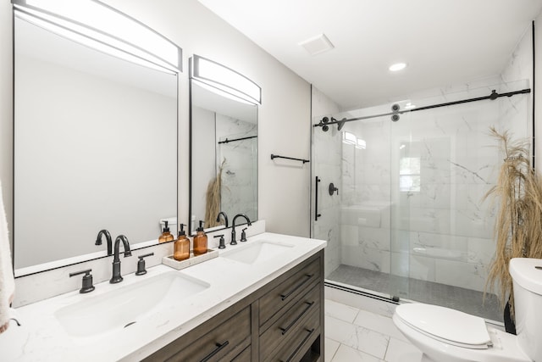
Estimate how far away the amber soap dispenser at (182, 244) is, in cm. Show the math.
Endpoints: (183, 223), (180, 261)
True span ≈ 19.1 cm
Span in pixels = √((183 - 180)² + (261 - 223)²) = 38 px
Focal length ≈ 240 px
Distance = focal length × true span / span in pixels = 240 × 19.1 / 38 = 120.6 cm
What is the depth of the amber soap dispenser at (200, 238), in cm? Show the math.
Endpoints: (200, 220), (200, 254)
True span ≈ 19.1 cm
Span in pixels = 254 - 220 = 34 px
Distance = focal length × true span / span in pixels = 240 × 19.1 / 34 = 134.8 cm
